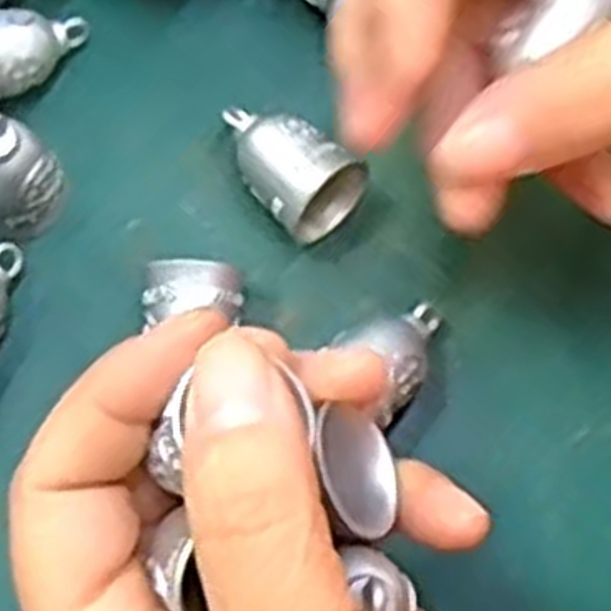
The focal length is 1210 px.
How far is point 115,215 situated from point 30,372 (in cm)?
4.4

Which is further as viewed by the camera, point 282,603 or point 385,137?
point 385,137

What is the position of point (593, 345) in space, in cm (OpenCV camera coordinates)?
(6.8, 0.9, 29.4)

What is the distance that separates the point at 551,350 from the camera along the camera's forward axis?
0.293 meters

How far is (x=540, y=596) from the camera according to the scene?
271mm

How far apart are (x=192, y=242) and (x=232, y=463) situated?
0.405ft

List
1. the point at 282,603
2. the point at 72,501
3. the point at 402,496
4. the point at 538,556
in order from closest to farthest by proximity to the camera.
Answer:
the point at 282,603
the point at 72,501
the point at 402,496
the point at 538,556

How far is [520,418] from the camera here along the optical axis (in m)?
0.286

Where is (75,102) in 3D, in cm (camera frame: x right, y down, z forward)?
(-5.8, -5.2, 30.4)

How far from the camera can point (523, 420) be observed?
28.7 centimetres

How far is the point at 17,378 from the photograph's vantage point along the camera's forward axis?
282mm

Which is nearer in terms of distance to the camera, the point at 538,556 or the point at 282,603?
the point at 282,603

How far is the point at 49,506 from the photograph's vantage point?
19.8cm

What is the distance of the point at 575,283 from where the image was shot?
0.980ft

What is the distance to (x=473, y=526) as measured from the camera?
217 millimetres

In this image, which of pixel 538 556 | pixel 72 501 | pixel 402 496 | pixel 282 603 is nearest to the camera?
pixel 282 603

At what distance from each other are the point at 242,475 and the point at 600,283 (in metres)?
0.149

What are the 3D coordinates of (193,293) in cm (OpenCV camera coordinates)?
(-2.5, -0.3, 27.1)

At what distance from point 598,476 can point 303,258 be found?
85 millimetres

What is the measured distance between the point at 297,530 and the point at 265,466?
0.034ft

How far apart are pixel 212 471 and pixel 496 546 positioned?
0.113 metres

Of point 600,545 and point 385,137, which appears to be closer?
point 385,137

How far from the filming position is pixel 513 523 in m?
0.276
